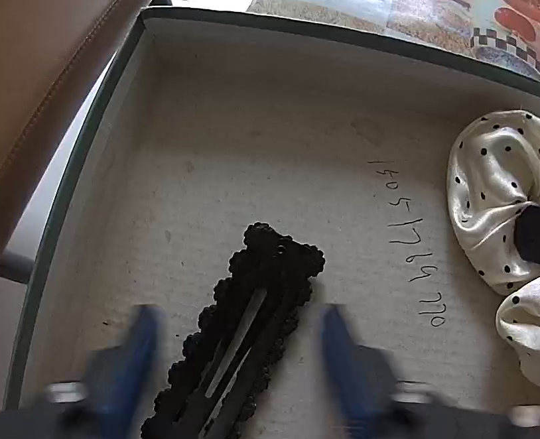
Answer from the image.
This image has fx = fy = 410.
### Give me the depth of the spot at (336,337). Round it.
4 inches

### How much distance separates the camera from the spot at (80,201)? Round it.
5 inches

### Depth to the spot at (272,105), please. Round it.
6 inches

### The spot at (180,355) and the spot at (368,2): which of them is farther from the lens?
the spot at (368,2)

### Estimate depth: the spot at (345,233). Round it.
5 inches

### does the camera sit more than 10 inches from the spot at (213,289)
no

